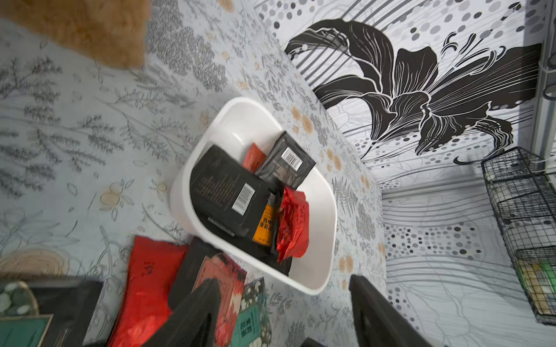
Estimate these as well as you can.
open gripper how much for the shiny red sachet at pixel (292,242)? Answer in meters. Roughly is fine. roughly 0.04 meters
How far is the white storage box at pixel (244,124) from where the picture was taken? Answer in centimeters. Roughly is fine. roughly 26 centimeters
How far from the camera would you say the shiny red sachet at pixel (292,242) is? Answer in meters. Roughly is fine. roughly 0.25 meters
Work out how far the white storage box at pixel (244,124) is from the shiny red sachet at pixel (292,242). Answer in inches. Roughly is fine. roughly 6 inches
